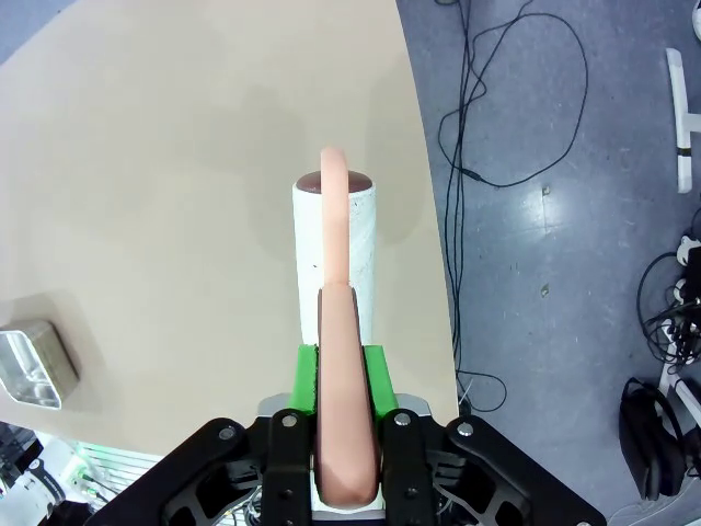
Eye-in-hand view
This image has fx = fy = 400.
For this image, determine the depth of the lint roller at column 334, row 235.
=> 16.8 cm
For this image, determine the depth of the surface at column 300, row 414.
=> 10.6 cm
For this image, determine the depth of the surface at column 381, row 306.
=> 35.8 cm
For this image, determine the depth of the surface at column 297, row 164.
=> 32.4 cm
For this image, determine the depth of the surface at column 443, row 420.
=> 39.5 cm
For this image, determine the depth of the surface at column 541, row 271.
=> 129.9 cm
